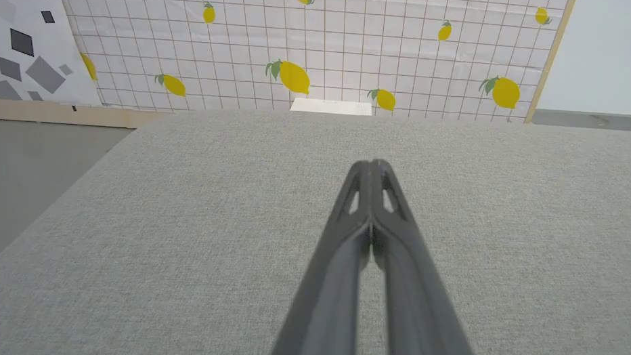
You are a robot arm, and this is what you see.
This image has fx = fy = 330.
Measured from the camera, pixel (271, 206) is 294 mm away.
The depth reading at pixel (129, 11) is 867 mm.
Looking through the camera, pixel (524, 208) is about 270 mm away.
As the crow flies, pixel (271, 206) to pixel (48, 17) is 1009 mm.
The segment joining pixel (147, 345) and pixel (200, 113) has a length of 304 mm.
